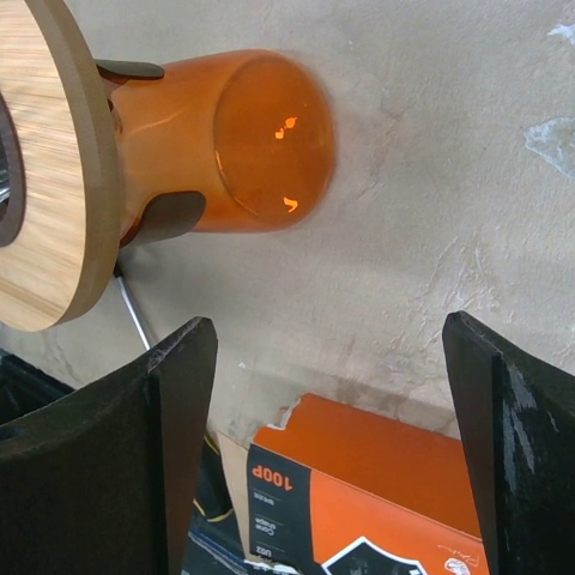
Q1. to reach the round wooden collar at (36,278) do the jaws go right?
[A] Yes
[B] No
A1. [B] No

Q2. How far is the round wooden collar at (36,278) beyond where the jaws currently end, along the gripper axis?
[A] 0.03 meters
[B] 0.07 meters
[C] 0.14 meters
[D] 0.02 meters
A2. [A] 0.03 meters

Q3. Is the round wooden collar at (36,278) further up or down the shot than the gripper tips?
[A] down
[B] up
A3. [B] up

